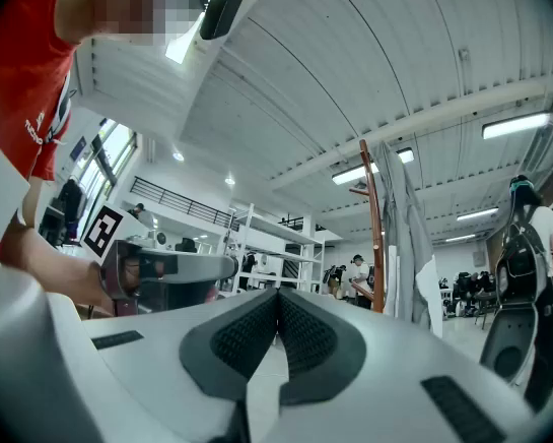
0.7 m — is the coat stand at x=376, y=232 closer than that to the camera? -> Yes.
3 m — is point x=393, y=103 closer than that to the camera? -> Yes.
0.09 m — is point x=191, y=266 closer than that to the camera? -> No.
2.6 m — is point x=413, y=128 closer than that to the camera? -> Yes.
